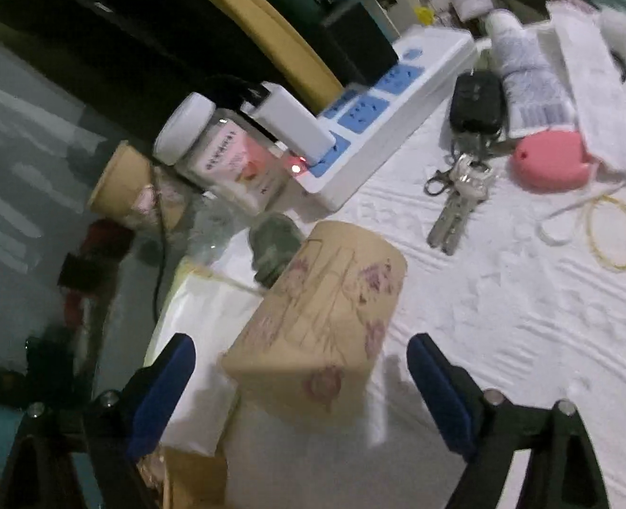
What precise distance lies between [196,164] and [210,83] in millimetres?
571

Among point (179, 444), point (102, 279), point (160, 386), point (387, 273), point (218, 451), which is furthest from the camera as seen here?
point (102, 279)

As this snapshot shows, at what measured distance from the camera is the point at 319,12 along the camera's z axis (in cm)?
51.1

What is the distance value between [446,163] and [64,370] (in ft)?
2.34

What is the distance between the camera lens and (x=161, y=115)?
0.66m

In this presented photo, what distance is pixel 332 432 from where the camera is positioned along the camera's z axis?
144 mm

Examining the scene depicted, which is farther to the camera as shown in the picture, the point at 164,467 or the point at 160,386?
the point at 164,467

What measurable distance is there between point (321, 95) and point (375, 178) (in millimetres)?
491

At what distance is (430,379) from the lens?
0.09m

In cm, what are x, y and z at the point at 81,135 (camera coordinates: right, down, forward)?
(-74.0, -38.8, 66.3)

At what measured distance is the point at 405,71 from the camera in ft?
0.60

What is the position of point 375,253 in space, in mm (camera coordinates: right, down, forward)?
(27, -1, 125)

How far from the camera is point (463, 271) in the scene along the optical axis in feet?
0.45

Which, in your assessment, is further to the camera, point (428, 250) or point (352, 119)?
point (352, 119)

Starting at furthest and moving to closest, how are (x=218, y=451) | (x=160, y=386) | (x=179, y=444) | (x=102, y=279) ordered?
(x=102, y=279) > (x=218, y=451) > (x=179, y=444) > (x=160, y=386)

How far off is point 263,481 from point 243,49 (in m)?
0.73

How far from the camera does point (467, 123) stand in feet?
0.49

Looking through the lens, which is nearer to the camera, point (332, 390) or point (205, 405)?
point (332, 390)

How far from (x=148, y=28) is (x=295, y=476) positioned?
0.85m

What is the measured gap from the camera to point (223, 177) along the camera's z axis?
22.5 centimetres

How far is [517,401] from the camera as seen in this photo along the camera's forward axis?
0.308 feet

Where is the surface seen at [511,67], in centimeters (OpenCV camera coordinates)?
(13.7, -12.6, 13.3)

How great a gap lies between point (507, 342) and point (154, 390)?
144 mm
